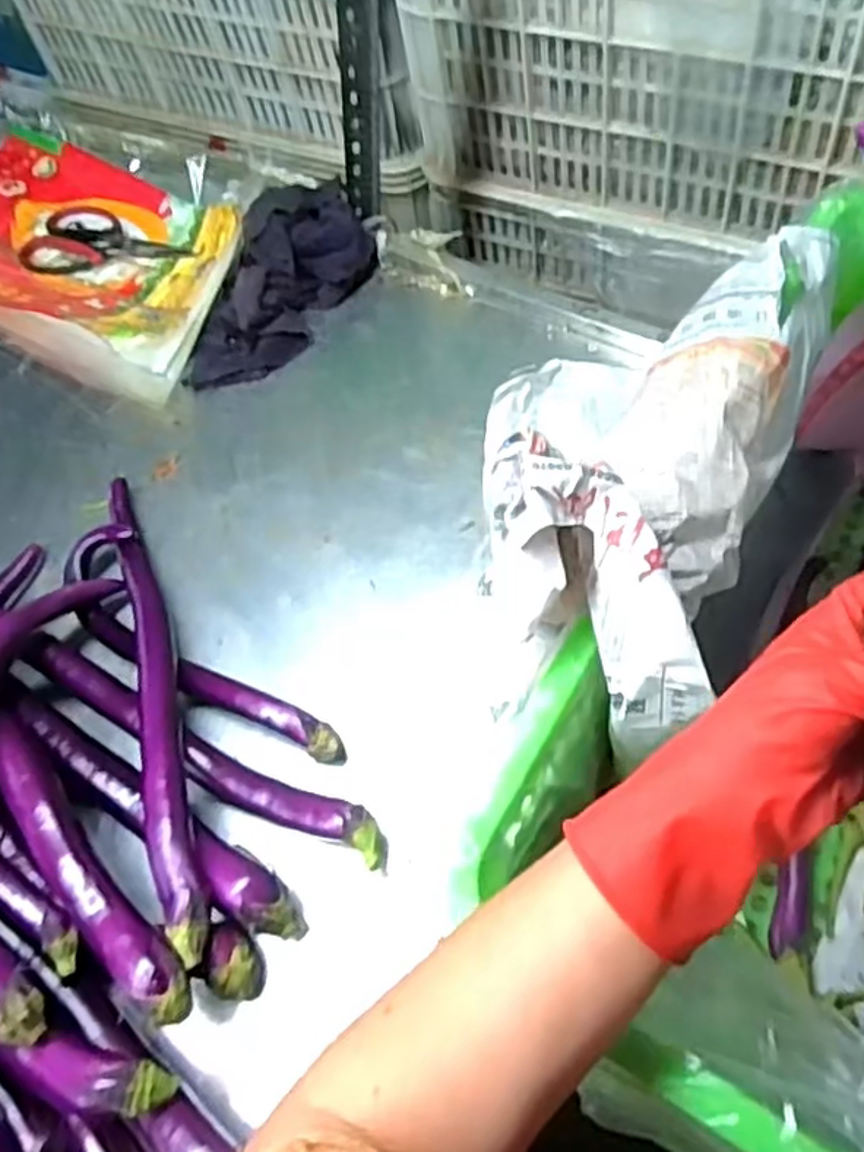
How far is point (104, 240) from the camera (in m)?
0.842
